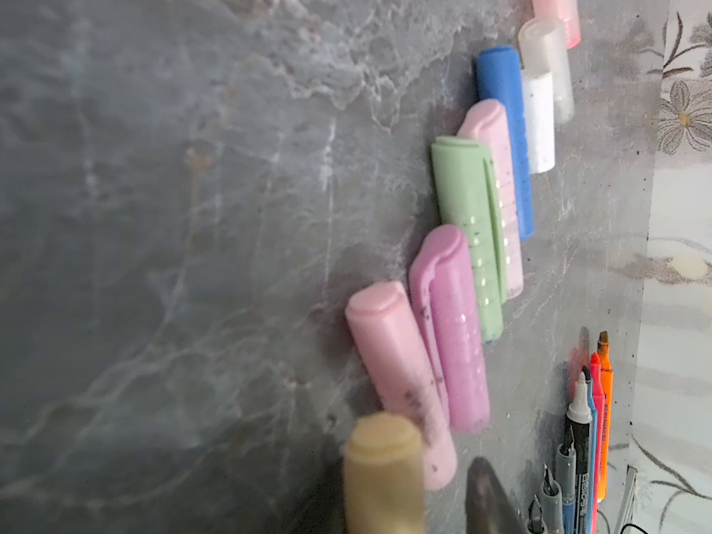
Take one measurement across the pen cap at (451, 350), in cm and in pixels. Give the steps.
True size: about 5.7 cm
Edges: (432, 231), (464, 432)
Size in pixels = sqrt((464 - 432)^2 + (432 - 231)^2) = 204 px
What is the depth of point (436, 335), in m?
0.12
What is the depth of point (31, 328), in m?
0.05
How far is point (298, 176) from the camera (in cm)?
7.8
